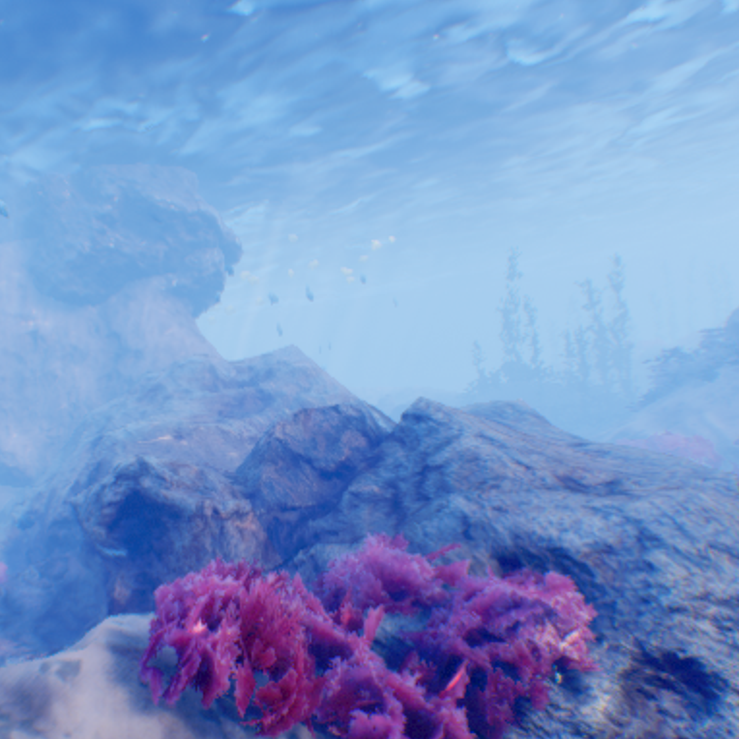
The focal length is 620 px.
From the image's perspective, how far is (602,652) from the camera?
16.0 feet

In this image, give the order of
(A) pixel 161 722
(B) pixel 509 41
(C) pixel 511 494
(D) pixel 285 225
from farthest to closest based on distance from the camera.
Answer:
(D) pixel 285 225 → (B) pixel 509 41 → (C) pixel 511 494 → (A) pixel 161 722

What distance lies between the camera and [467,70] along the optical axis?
2023 centimetres

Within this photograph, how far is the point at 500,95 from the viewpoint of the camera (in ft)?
75.0

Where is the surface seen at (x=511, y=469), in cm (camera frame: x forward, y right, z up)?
(735, 158, -119)

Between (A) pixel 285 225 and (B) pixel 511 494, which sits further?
(A) pixel 285 225

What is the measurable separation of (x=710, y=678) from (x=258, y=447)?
21.9 ft

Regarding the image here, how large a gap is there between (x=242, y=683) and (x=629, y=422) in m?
21.1

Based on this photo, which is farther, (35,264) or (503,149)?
(503,149)

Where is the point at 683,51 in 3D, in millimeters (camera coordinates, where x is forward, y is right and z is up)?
(22543, 9650, 9848)

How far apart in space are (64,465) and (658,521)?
13.6 metres

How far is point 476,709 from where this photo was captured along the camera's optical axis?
14.4 ft

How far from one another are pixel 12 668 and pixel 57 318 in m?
19.6

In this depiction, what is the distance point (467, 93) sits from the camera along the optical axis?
2206 cm

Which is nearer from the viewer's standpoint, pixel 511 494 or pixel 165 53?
pixel 511 494

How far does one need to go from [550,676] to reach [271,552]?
373 centimetres

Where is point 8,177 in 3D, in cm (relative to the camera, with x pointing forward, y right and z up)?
(2032, -1230, 649)

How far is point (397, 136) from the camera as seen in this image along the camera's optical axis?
81.0 ft

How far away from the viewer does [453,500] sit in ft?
21.5

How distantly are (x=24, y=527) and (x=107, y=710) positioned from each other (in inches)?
470

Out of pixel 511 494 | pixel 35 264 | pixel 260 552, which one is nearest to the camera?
pixel 511 494

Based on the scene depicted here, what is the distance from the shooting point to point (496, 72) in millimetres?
20865

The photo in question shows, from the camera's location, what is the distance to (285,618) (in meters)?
3.70
